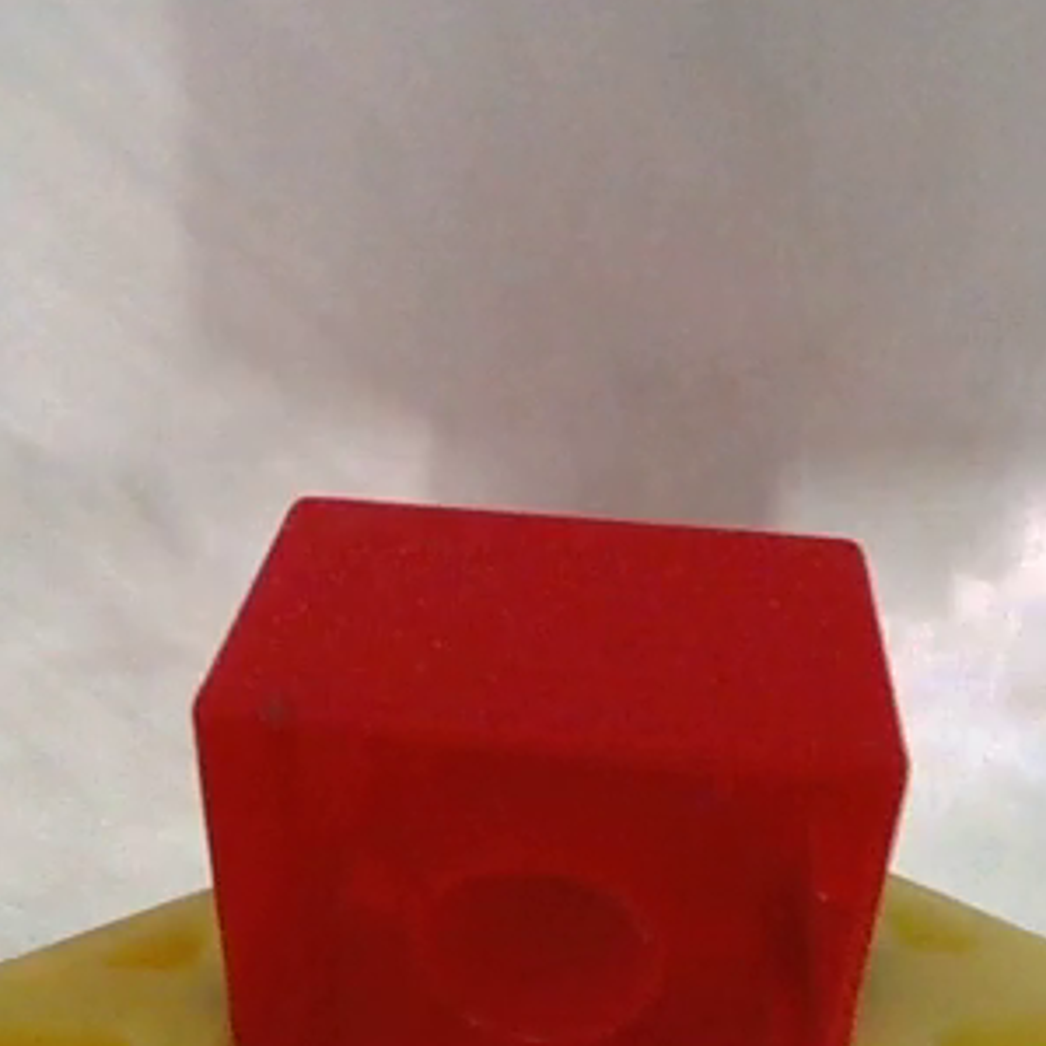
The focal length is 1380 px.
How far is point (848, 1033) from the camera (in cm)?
6.6
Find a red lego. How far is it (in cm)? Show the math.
Location: (557, 778)
Edges: (215, 883), (879, 883)
Size in pixels = 879 − 215 = 664 px
Real size ≈ 3.1 cm
Depth = focal length × real size / size in pixels = 1380 × 3.1 / 664 = 6.4 cm
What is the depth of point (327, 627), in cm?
6.9
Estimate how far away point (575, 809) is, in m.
0.063
